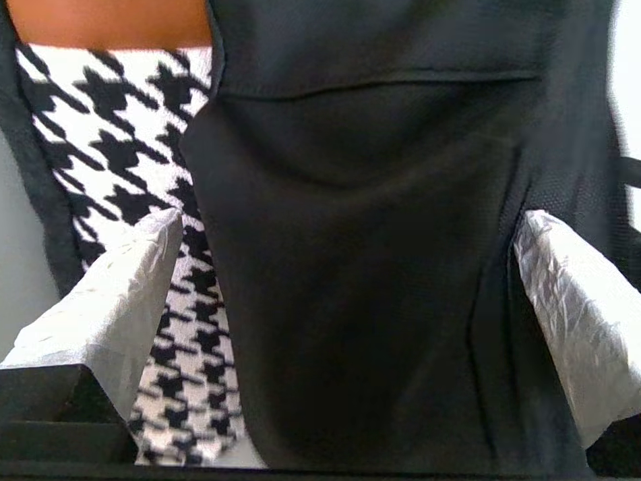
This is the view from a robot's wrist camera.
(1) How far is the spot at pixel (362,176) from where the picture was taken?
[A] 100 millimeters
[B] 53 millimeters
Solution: A
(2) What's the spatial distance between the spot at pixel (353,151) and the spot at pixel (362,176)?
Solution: 6 millimeters.
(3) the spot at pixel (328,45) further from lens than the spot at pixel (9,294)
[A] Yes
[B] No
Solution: B
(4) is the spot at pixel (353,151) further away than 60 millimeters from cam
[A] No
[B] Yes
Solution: B
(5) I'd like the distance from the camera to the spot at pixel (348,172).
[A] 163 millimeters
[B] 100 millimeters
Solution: B
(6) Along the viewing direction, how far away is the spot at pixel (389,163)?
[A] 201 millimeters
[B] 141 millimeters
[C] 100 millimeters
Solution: C
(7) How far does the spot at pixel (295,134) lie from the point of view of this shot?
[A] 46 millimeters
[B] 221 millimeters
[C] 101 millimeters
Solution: C
